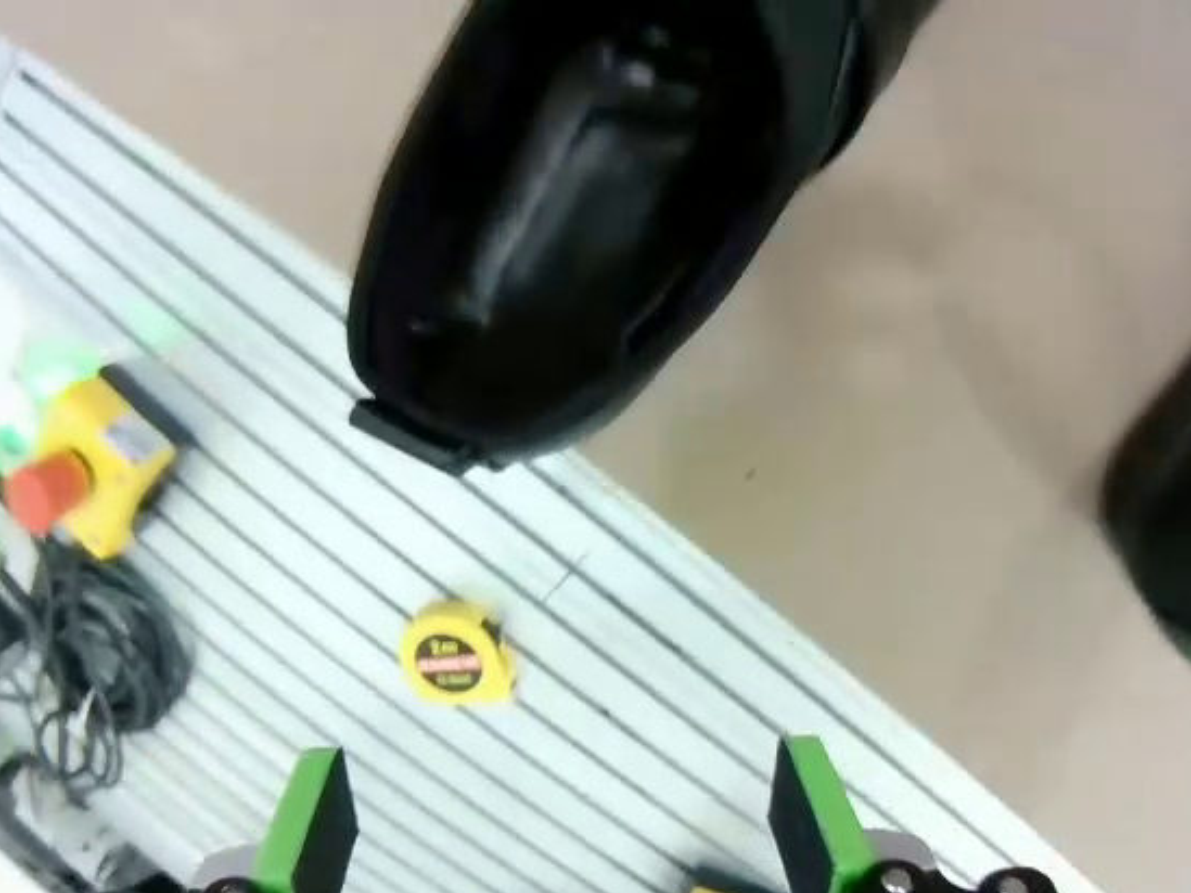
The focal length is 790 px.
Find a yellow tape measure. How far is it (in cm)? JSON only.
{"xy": [454, 653], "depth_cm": 42.4}
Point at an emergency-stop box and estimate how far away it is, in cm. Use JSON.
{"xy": [83, 464], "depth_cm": 38.3}
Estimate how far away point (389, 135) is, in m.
0.209
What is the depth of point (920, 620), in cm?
23.6
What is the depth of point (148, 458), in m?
0.394
